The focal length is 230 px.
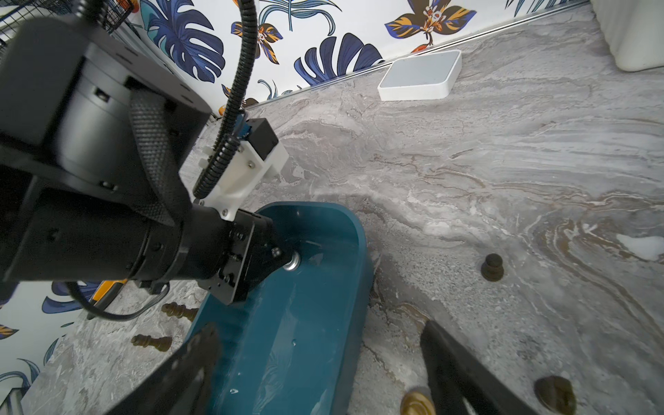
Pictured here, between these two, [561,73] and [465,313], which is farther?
[561,73]

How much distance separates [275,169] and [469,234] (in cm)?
19.8

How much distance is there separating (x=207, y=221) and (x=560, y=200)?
29.8 cm

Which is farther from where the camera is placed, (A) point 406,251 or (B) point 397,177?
(B) point 397,177

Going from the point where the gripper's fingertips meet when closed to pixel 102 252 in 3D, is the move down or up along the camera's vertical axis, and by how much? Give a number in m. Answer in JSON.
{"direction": "up", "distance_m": 0.025}

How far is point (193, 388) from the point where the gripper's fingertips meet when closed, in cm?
4.8

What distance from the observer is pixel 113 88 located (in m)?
0.093

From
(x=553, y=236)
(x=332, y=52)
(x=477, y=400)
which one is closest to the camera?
(x=477, y=400)

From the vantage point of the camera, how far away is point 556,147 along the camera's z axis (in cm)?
22.5

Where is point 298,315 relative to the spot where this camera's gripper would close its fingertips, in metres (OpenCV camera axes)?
(-0.026, 0.065, 0.160)

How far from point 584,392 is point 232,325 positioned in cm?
29.3

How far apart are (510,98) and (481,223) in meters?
0.163

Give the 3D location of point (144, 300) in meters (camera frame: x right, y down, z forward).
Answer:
(-0.314, 0.160, 0.411)

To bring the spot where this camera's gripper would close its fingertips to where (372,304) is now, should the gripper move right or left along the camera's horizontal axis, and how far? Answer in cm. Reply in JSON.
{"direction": "right", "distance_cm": 4.9}

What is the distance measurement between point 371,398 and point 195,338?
17.5cm

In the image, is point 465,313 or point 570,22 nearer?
point 465,313

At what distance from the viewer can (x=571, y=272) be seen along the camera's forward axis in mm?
174

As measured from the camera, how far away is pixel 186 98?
124 mm

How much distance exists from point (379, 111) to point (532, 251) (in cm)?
27.1

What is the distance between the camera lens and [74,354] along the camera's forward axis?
42.5 centimetres

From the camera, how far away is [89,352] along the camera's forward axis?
15.92 inches

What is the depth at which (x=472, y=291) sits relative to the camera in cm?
19.7

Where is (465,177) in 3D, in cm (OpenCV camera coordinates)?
(15.7, -2.6, 25.2)

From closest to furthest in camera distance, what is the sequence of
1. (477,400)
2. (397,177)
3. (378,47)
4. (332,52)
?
(477,400), (397,177), (378,47), (332,52)

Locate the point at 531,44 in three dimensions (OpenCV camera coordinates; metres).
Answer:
(0.277, -0.194, 0.305)

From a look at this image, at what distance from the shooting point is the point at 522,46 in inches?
12.19

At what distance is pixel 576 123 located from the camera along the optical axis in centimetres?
22.7
